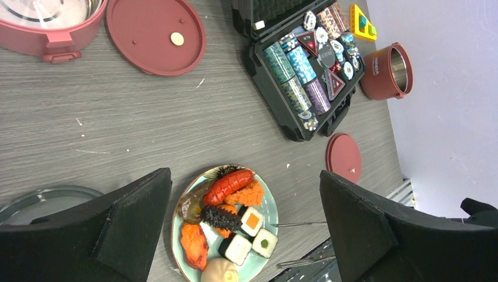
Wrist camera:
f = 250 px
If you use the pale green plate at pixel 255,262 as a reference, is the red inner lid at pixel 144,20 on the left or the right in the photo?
left
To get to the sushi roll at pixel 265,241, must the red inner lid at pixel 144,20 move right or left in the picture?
right
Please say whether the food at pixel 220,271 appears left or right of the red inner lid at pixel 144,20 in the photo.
right
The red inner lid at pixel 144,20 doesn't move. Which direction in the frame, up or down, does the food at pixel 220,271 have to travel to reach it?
up
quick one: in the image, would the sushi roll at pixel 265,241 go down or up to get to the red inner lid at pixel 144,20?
up
